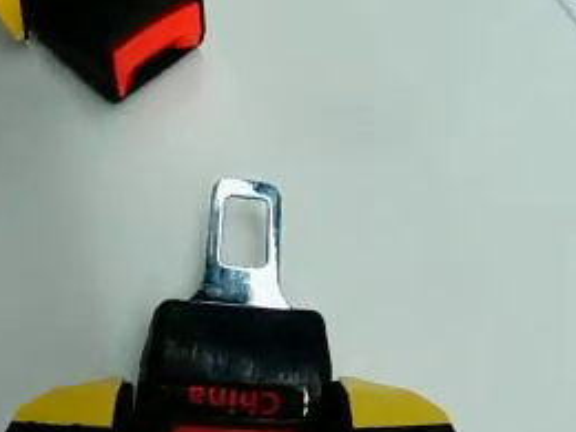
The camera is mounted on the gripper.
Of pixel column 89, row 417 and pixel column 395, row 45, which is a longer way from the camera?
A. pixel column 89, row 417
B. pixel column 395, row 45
B
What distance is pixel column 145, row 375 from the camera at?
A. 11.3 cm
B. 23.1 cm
A
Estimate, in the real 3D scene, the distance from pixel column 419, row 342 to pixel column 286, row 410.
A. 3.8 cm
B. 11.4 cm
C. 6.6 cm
C
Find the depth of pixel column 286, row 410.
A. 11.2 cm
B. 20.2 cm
A
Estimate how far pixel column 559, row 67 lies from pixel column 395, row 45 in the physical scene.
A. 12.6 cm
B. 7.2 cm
A
